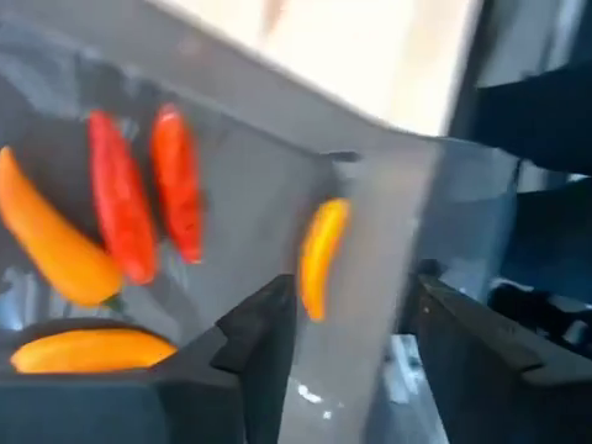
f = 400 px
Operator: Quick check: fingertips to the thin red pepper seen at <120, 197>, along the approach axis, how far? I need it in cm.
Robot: 3.3 cm
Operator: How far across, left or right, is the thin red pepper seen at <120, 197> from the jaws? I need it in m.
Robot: Left: 0.079 m
